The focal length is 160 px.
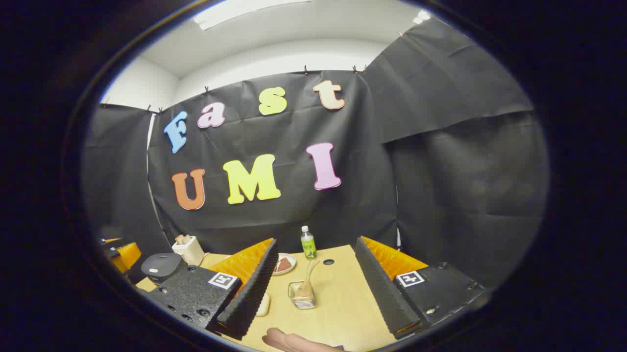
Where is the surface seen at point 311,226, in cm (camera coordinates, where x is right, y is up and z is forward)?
(-1.2, -35.6, 100.9)

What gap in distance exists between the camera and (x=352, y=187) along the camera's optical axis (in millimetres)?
1034

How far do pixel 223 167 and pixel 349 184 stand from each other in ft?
2.802

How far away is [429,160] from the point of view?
684 millimetres

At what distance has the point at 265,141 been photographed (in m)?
0.994

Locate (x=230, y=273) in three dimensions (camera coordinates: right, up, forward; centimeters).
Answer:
(-5.5, -7.2, 7.7)

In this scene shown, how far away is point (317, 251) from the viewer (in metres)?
0.811

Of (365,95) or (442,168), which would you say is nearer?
(442,168)

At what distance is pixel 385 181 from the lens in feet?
3.306

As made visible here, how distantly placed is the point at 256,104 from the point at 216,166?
1.905 ft

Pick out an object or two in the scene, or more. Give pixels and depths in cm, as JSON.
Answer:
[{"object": "wooden spoon", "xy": [308, 276], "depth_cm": 43.7}, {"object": "chopstick holder", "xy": [301, 296], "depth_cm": 37.5}]

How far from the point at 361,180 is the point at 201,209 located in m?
1.141

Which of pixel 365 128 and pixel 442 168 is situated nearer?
pixel 442 168

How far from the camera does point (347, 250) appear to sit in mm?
771

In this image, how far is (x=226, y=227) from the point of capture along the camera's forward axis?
2.980 ft

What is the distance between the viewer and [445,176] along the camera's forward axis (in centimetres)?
59.1

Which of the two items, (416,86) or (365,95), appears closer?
(416,86)

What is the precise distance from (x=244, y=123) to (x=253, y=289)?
1.131 m
